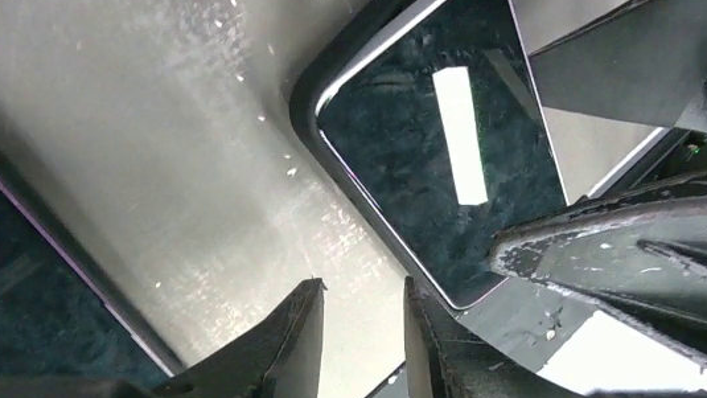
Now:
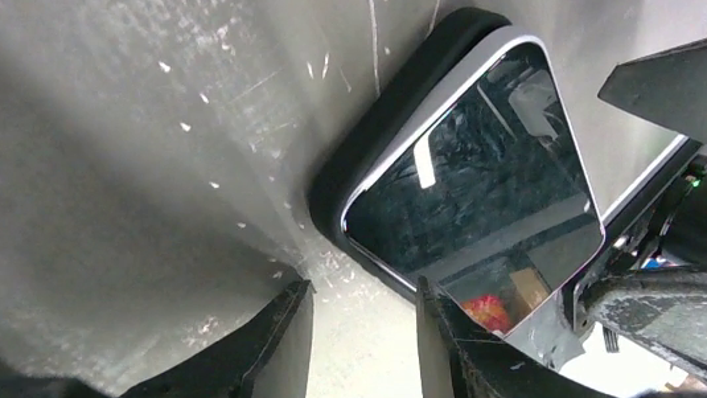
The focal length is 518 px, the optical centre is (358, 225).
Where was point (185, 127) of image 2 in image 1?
[218, 24]
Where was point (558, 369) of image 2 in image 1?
[567, 334]
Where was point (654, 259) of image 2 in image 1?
hidden
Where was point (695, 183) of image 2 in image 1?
[696, 150]
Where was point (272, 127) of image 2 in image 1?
[287, 35]
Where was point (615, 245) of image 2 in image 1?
hidden
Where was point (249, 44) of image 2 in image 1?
out of view
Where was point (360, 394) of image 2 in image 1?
[367, 314]
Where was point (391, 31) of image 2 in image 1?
out of view
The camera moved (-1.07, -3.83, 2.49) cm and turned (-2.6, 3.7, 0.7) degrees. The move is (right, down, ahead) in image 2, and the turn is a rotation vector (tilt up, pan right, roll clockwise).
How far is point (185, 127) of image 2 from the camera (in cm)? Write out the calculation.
Match in image 1: (218, 24)
Lens distortion: small
With the camera's turn undone = (218, 24) rotated by (2.6, -3.7, -0.7) degrees = (176, -6)
Shift in y = -6 - 127 = -133 px
Pixels from centre = -6 - 225 = -231 px
Depth = (focal length * move down - pixels from centre * move ahead) / shift = (518 * (-3.83) - (-231) * 2.49) / (-133) = (-1983.94 - (-575.19)) / (-133) = -1408.75 / (-133) = 10.6 cm
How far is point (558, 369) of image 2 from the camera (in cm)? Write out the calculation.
Match in image 1: (567, 334)
Lens distortion: small
With the camera's turn undone = (567, 334) rotated by (2.6, -3.7, -0.7) degrees = (529, 305)
Shift in y = 305 - 369 = -64 px
Pixels from centre = 305 - 225 = 80 px
Depth = (focal length * move down - pixels from centre * move ahead) / shift = (518 * (-3.83) - 80 * 2.49) / (-64) = (-1983.94 - 199.2) / (-64) = -2183.14 / (-64) = 34.1 cm
